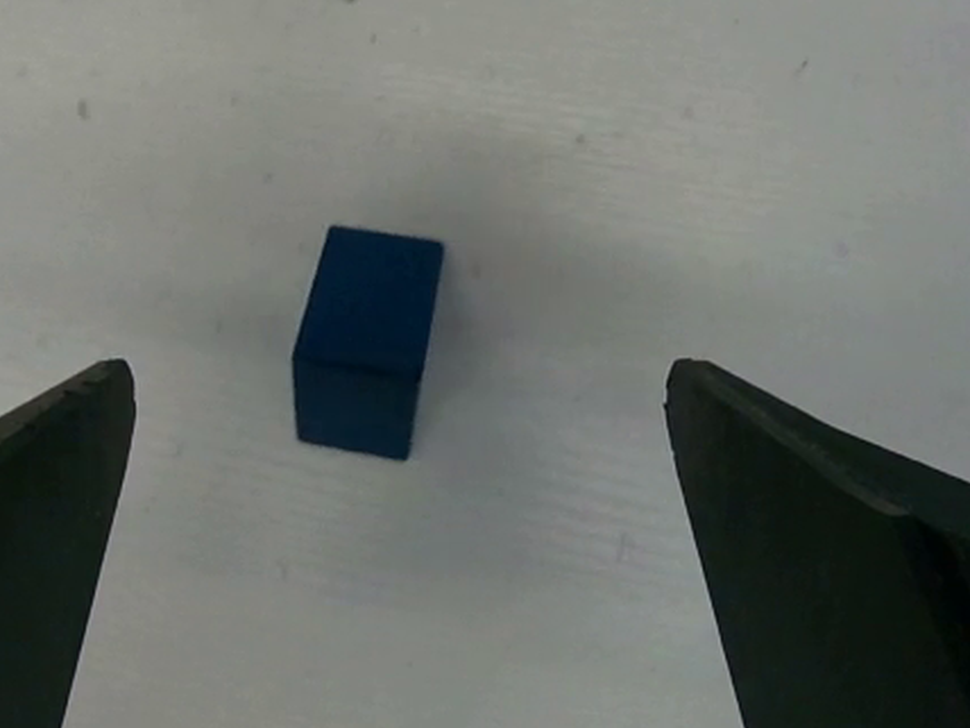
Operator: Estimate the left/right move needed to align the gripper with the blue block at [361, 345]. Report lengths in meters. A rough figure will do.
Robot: Best guess: 0.01 meters left.
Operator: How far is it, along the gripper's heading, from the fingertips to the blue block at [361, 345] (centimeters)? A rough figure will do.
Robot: Roughly 3 centimeters ahead of the tips.
